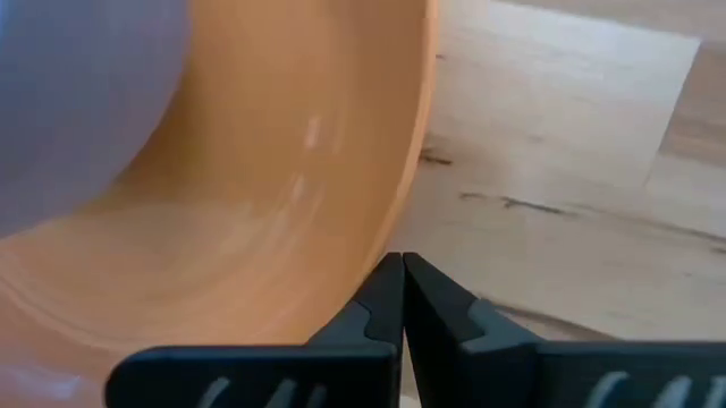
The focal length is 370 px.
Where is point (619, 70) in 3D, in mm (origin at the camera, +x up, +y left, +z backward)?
(39, -72, -104)

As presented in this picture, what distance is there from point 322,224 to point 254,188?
28 millimetres

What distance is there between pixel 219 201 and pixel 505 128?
100 millimetres

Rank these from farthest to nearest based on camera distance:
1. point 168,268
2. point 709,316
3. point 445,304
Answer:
point 168,268, point 709,316, point 445,304

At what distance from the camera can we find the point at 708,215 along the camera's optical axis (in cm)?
10.2

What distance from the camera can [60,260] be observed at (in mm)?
141

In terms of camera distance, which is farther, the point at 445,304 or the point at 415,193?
the point at 415,193

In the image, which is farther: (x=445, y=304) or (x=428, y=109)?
(x=428, y=109)

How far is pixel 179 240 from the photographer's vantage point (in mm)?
135

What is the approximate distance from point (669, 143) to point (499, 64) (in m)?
0.053

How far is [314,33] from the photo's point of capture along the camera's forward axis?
0.399 ft

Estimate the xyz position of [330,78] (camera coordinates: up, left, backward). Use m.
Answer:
(0.042, 0.013, -0.122)

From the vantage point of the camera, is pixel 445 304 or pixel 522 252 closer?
pixel 445 304

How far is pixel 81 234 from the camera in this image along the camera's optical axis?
0.458ft

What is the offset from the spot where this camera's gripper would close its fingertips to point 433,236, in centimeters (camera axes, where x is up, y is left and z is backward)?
(0.8, -1.0, -1.1)

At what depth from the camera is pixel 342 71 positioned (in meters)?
0.122

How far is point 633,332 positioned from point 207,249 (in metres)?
0.142

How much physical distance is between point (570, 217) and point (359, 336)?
0.082m

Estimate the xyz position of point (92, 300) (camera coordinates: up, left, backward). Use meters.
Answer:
(-0.037, 0.108, -0.141)

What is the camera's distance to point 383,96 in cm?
11.8

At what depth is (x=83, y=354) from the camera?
14.1cm

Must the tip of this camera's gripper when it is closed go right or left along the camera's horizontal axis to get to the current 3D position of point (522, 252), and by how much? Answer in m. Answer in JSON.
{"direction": "right", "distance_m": 0.037}

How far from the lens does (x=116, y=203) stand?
137 millimetres

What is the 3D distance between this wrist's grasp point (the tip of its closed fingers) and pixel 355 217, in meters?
0.025

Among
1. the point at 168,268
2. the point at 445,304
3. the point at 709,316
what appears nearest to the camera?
the point at 445,304

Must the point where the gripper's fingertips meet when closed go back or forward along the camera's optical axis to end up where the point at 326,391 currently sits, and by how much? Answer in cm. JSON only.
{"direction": "back", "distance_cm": 7.3}

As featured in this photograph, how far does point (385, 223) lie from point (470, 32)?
0.213ft
